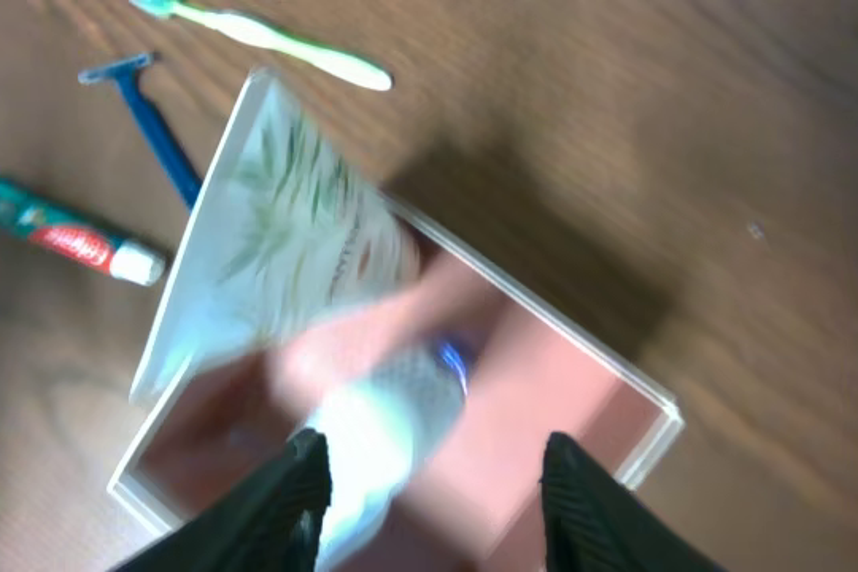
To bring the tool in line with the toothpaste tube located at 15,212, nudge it left.
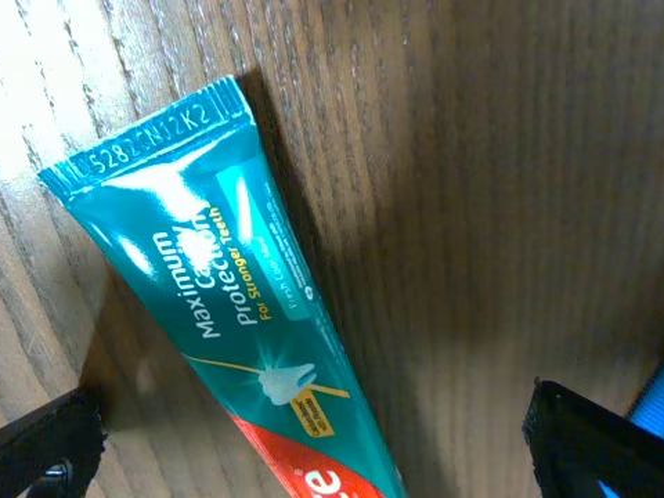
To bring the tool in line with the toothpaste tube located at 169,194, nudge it left.
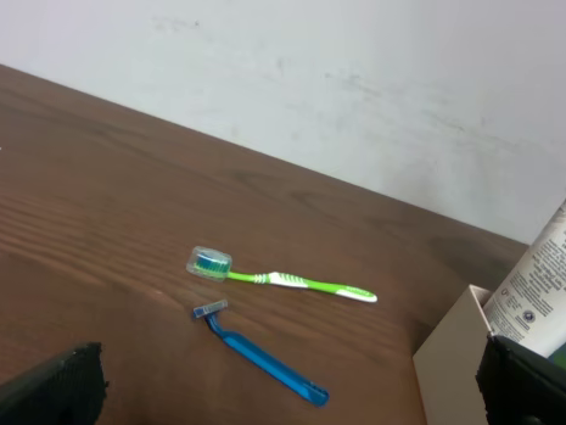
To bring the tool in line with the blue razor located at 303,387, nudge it right.
